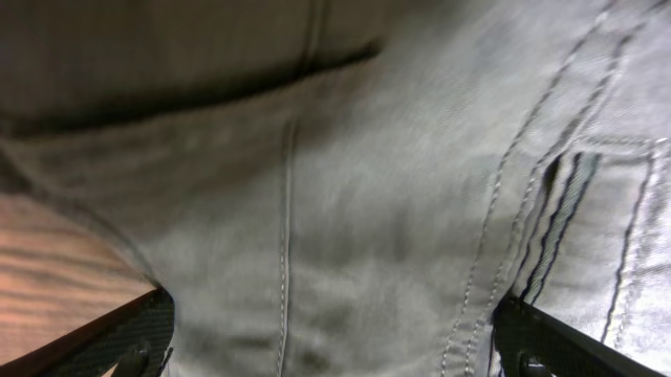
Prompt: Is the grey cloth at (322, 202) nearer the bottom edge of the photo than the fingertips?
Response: No.

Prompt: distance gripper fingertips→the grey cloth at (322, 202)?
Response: The fingertips are 3.3 cm from the grey cloth at (322, 202).

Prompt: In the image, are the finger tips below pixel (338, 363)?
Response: No.

